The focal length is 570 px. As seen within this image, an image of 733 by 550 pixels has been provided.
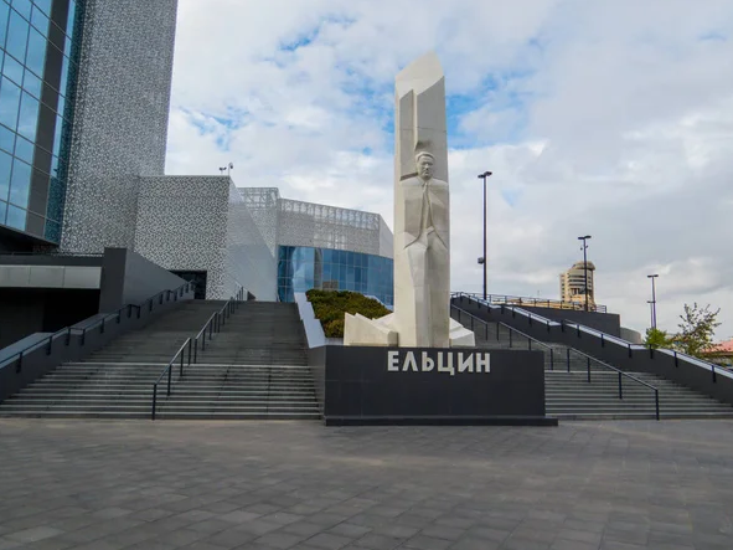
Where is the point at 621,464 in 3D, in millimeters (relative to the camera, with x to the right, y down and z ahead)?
(3390, 2519, 7571)

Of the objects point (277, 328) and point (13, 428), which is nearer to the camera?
point (13, 428)

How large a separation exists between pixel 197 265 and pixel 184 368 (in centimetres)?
1833

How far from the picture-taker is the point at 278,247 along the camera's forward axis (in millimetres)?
51214

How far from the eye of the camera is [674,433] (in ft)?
36.4

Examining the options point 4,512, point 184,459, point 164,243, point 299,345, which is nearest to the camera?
point 4,512

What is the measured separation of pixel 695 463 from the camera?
7.82m

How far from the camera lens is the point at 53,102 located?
25.6m

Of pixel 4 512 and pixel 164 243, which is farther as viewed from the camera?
pixel 164 243

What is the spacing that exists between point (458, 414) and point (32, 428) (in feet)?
25.7

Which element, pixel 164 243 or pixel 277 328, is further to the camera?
pixel 164 243

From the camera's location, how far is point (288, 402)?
497 inches

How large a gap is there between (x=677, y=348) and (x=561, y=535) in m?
29.5

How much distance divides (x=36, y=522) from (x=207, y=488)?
5.23 ft

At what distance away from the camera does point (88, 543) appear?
13.1 feet

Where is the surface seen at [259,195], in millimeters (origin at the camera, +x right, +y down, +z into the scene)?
(-9478, -7049, 50813)

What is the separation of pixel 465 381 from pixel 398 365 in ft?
4.74

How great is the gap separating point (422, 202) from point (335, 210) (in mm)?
40617

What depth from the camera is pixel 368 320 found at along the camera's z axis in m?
13.3

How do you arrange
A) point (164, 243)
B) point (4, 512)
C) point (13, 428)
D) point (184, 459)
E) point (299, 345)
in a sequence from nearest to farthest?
point (4, 512), point (184, 459), point (13, 428), point (299, 345), point (164, 243)

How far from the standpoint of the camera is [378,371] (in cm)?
1141

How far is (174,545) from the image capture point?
3.99m

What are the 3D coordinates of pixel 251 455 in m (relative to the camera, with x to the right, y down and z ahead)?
(-1.55, 2.42, 7.70)
